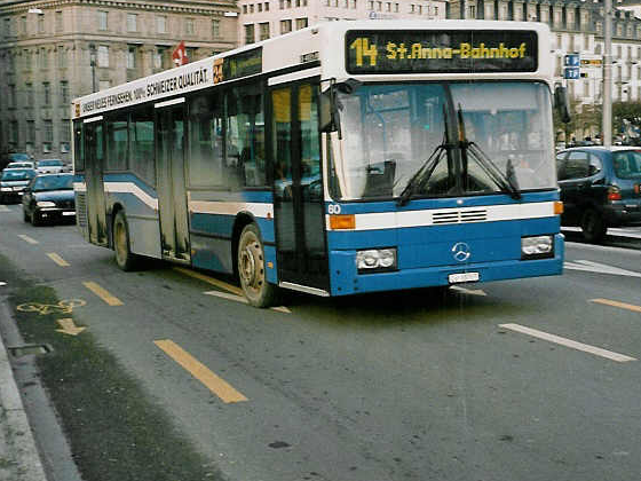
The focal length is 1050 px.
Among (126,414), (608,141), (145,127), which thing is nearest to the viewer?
(126,414)

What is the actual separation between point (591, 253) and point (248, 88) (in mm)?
7377

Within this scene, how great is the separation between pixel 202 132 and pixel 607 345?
582 cm

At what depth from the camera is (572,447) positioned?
5725 millimetres

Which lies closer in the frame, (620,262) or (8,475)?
(8,475)

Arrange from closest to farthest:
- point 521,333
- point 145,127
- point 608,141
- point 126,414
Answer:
point 126,414 < point 521,333 < point 145,127 < point 608,141

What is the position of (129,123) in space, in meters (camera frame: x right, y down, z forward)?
(-2.71, -1.68, 15.08)

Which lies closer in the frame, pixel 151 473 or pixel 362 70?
pixel 151 473

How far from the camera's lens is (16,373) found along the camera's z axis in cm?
860

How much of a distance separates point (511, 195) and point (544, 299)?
1786mm

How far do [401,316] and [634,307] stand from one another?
236 cm

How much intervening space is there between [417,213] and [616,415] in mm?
3581

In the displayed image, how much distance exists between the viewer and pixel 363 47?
31.3 feet

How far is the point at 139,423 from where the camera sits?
677 cm

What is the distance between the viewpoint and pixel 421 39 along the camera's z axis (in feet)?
31.9

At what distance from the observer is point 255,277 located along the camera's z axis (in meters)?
11.3

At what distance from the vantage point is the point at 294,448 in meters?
5.98

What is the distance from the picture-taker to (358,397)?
280 inches

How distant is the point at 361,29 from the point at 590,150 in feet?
34.0

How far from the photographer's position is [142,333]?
10.2 m

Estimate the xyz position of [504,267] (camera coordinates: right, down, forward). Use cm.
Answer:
(176, 26, 994)

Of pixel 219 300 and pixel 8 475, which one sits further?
pixel 219 300

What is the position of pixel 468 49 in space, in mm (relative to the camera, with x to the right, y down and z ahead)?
(1406, -1809, 9838)
